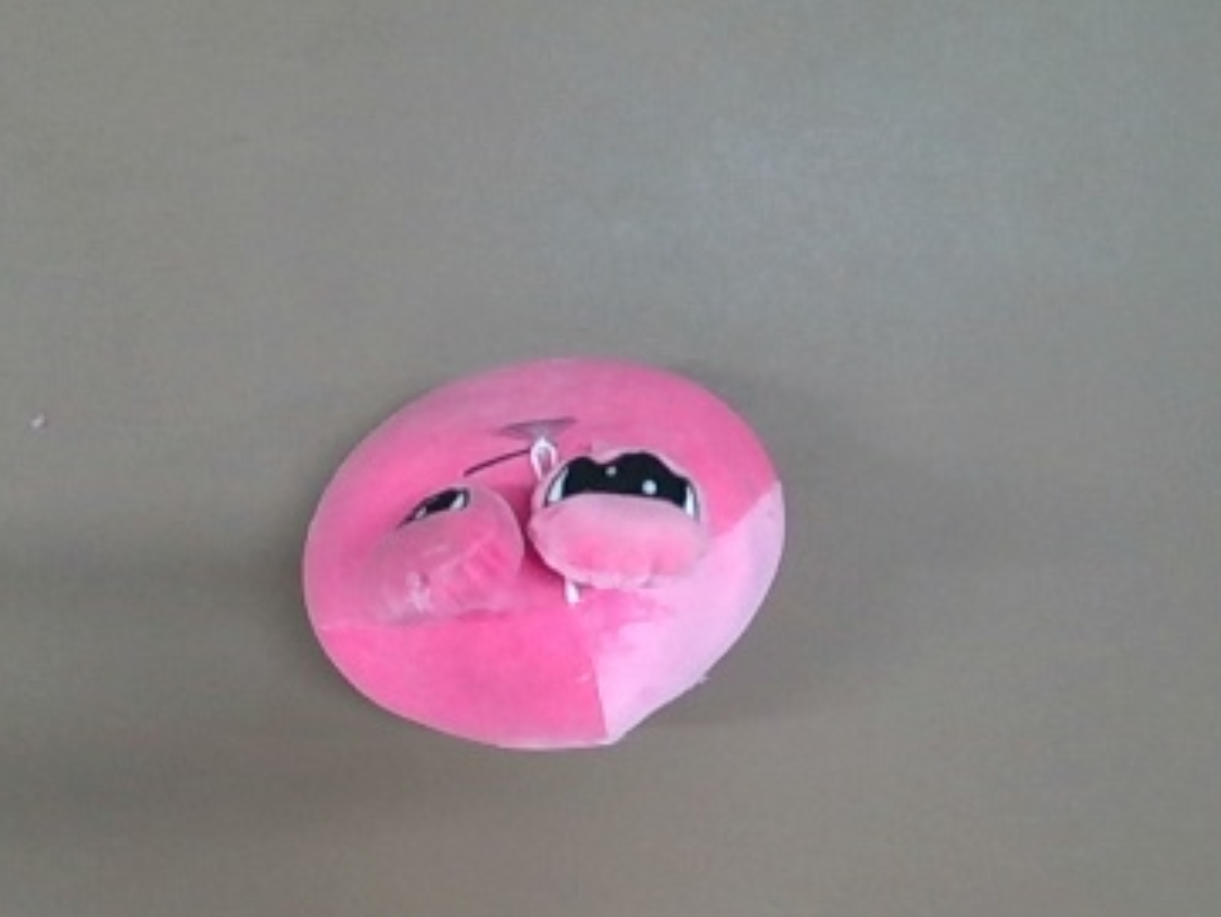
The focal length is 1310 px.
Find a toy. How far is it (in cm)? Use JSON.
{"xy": [546, 546], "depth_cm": 41.7}
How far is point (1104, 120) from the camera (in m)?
0.543
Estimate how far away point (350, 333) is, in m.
0.575
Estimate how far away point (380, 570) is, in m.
0.421
